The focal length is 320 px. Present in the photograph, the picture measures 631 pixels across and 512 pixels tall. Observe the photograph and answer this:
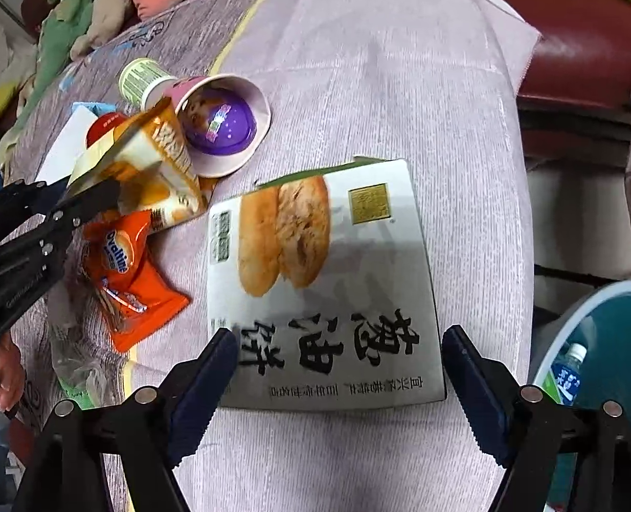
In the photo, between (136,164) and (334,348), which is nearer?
(334,348)

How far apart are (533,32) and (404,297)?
442mm

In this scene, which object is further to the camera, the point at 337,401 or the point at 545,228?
the point at 545,228

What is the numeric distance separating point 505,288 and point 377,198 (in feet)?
0.318

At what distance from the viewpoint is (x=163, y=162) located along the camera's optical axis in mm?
163

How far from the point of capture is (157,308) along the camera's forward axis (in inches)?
7.47

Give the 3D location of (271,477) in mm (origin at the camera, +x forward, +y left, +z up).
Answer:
(158, 30, -136)

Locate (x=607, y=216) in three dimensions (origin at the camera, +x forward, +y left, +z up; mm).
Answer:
(524, -723, 95)

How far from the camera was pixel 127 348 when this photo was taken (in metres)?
0.203

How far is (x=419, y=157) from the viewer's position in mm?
184

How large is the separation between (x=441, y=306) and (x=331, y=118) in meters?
0.148

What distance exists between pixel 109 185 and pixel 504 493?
0.215 metres

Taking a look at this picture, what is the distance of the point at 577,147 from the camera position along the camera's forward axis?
42.6cm

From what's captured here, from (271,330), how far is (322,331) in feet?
0.069

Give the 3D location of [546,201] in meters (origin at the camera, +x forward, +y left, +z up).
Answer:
(0.591, -0.546, 0.129)

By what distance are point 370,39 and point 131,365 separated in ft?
1.093

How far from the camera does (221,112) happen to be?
20.2 cm

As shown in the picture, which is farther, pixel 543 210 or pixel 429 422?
pixel 543 210

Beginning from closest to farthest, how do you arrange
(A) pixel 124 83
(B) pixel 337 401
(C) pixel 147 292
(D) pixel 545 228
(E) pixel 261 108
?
(B) pixel 337 401
(C) pixel 147 292
(E) pixel 261 108
(A) pixel 124 83
(D) pixel 545 228

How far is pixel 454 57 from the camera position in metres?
0.198

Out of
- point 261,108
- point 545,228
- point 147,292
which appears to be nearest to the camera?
point 147,292

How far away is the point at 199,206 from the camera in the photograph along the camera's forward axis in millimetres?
208

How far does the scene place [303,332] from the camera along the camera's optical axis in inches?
4.53
